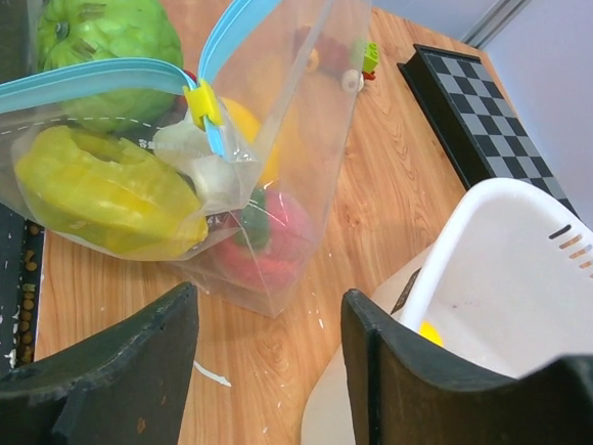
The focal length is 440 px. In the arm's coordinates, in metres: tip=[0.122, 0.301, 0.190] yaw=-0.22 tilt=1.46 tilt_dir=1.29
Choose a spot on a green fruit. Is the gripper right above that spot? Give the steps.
Green fruit: pixel (107, 35)
Going straight down, the gripper lands at: (150, 402)
Offset right in the picture ≈ -0.075 m
Offset up in the picture ≈ 0.121 m
Picture right, in the arm's axes = (cos(yaw), sin(yaw)) = (cos(-0.22), sin(-0.22)) = (0.976, -0.218)
Picture up, in the arm's axes = (-sin(yaw), cos(yaw)) = (0.218, 0.976)
Move = offset right * picture right + offset up * picture up = -0.075 * (0.976, -0.218) + 0.121 * (0.218, 0.976) = (-0.047, 0.134) m
Goal = tip + move = (0.122, 0.301) + (-0.047, 0.134) = (0.075, 0.435) m
Distance to move = sqrt((-0.047)^2 + 0.134^2) = 0.142 m
Lined up (within 0.02 m)? 0.142 >= 0.02, so no
